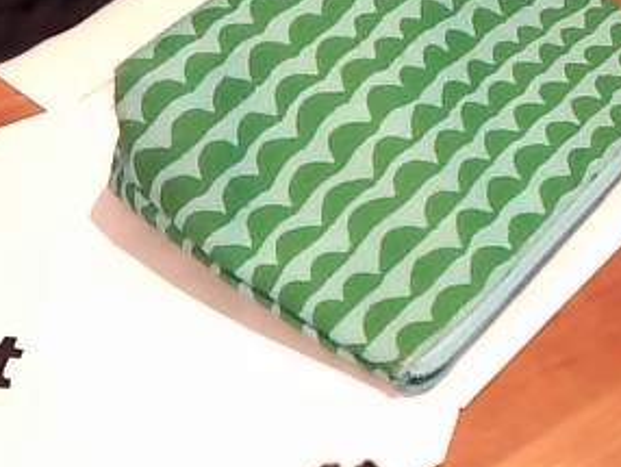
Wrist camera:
* **the green wave-patterned zip pouch at (409, 105) depth:** 13.5 inches
* **front-most of the point at (42, 103), the point at (70, 281):** the point at (70, 281)
* **depth of the point at (59, 233):** 13.8 inches
* **the point at (548, 405) observed depth:** 12.3 inches
* **true distance the green wave-patterned zip pouch at (409, 105) to the point at (37, 276):** 5.5 inches
* **the point at (29, 316) distance from lens:** 12.8 inches
* **distance camera to the point at (472, 46):** 14.4 inches
